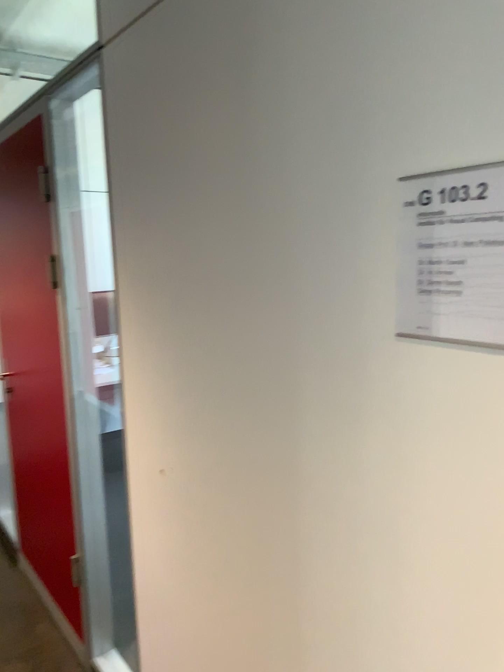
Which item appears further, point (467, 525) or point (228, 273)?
point (228, 273)

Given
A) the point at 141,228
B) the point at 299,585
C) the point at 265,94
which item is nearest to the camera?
the point at 265,94

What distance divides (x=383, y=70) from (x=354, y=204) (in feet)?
0.59

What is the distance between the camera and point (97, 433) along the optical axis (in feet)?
6.71

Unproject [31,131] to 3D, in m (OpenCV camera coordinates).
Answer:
(-0.84, -0.76, 2.14)

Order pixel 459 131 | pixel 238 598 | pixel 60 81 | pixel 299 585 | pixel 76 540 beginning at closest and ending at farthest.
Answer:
pixel 459 131, pixel 299 585, pixel 238 598, pixel 60 81, pixel 76 540

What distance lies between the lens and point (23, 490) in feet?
8.96

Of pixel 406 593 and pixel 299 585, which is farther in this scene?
pixel 299 585

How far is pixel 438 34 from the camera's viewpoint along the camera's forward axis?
681 mm

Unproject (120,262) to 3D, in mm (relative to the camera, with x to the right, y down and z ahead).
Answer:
(-349, -177, 1492)

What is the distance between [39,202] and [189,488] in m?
1.38

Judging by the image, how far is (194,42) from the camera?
3.67 feet

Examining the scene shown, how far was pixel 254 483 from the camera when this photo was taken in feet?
3.62

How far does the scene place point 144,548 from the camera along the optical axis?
157 cm

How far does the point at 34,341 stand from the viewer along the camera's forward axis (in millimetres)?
2316

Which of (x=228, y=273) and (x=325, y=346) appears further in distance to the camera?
(x=228, y=273)

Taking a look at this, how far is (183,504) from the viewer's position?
1361mm

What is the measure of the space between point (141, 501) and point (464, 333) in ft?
3.78

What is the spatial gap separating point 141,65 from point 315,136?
2.09ft

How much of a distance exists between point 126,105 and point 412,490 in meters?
1.11

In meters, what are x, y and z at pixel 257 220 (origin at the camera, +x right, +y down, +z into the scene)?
(0.01, -0.20, 1.00)

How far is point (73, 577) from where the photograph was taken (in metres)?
2.17

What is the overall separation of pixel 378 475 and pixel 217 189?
616mm
